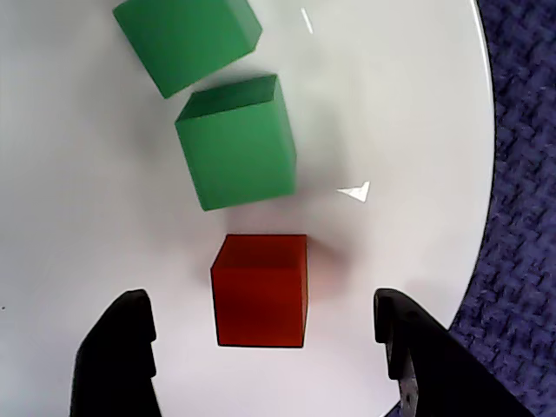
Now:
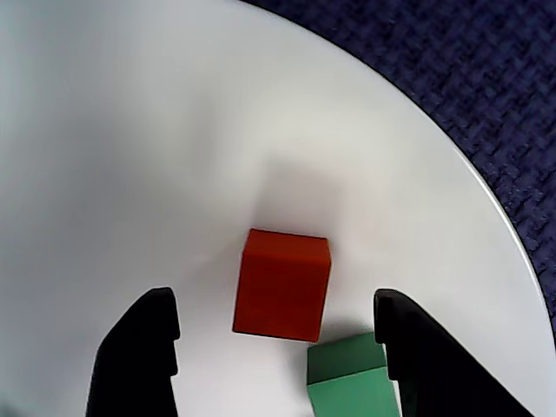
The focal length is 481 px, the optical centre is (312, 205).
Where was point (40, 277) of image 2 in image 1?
out of view
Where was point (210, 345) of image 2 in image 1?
[66, 52]
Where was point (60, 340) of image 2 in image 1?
out of view
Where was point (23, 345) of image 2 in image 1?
out of view
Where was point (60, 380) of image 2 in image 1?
out of view
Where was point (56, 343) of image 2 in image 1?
out of view
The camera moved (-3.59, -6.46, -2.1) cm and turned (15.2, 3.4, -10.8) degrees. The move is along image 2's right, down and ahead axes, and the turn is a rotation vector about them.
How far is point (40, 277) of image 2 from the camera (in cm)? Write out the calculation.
Match in image 1: out of view, so can't triangulate
Depth by eye ≈ 12.3 cm
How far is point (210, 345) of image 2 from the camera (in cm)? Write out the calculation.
Match in image 1: (66, 52)
Lens distortion: too large to triangulate
Depth by eye ≈ 12.9 cm
